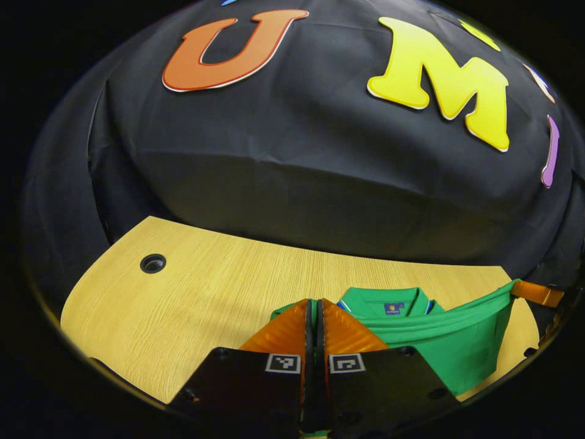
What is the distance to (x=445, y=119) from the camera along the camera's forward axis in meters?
0.236

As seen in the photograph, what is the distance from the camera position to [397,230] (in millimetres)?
372

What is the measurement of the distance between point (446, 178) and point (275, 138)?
1.125 feet

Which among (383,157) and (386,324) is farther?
(383,157)

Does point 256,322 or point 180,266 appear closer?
point 256,322

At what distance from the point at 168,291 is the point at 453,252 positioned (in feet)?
2.200

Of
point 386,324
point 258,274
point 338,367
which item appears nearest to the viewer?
point 338,367

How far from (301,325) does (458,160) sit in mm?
419

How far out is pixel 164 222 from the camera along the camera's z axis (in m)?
0.446

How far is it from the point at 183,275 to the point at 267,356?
330 mm

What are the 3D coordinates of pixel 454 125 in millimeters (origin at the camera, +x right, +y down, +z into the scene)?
(307, -215, 236)

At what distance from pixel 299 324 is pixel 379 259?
1.248 ft

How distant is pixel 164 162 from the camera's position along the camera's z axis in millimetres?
358

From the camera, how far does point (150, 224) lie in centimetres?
43.1

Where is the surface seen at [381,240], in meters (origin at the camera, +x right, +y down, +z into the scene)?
(0.196, 0.053, 0.394)

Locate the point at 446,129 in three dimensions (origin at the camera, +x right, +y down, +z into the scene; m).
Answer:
(0.285, -0.201, 0.244)

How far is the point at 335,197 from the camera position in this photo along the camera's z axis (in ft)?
1.162

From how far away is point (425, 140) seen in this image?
26.5 centimetres

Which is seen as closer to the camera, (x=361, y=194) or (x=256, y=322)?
(x=256, y=322)

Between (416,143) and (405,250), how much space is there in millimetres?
281

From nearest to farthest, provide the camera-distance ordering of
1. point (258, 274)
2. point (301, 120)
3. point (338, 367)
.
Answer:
point (338, 367) → point (301, 120) → point (258, 274)

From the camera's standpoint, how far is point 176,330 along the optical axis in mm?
213

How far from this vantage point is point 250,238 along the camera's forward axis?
0.444m
